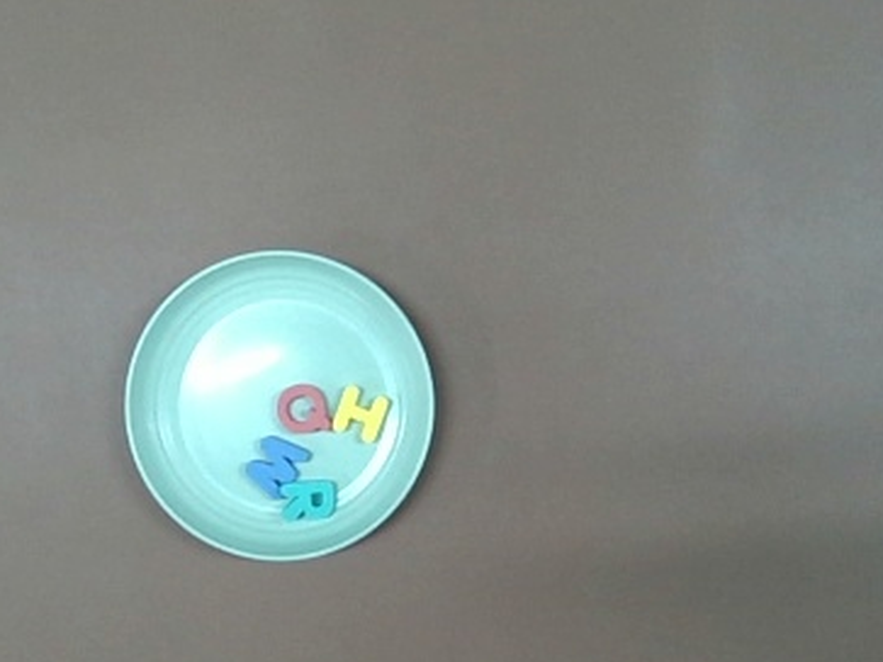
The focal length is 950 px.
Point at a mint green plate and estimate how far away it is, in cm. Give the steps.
Pixel: (266, 322)
Edges: (125, 405), (434, 405)
Size in the image = 434 - 125 = 309 px
Actual size ≈ 20.0 cm
Distance = focal length * actual size / size in the image = 950 * 20.0 / 309 = 61.5 cm
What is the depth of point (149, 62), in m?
0.625
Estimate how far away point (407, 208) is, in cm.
62.1
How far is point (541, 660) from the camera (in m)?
0.633
